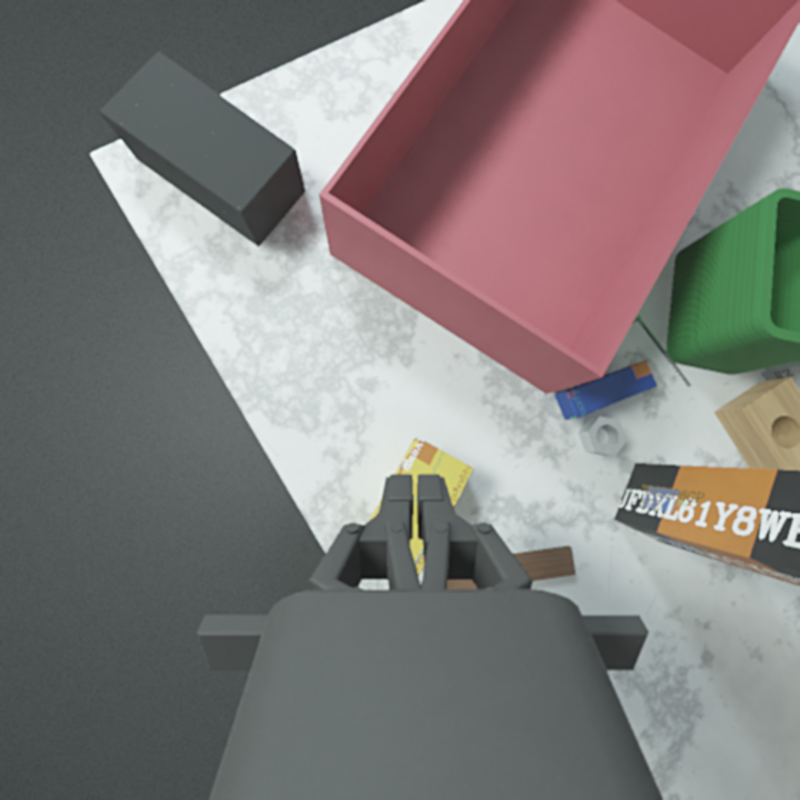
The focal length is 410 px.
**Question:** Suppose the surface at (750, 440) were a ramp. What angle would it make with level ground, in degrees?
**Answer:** approximately 90 degrees

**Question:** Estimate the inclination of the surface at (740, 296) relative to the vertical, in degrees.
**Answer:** approximately 0 degrees

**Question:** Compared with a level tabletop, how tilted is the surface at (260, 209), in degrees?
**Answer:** approximately 90 degrees

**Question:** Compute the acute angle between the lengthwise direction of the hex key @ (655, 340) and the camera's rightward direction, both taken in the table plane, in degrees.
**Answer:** approximately 54 degrees

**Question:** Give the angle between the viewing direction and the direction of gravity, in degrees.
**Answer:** approximately 9 degrees

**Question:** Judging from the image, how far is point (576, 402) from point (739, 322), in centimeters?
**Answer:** approximately 11 cm

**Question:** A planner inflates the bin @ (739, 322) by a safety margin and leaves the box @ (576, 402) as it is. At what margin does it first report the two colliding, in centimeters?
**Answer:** approximately 3 cm

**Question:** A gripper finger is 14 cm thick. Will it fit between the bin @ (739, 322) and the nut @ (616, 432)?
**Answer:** no

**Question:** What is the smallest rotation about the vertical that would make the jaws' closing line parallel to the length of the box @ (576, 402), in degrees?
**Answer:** approximately 21 degrees

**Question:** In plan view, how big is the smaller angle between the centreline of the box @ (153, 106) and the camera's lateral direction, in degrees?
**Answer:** approximately 35 degrees

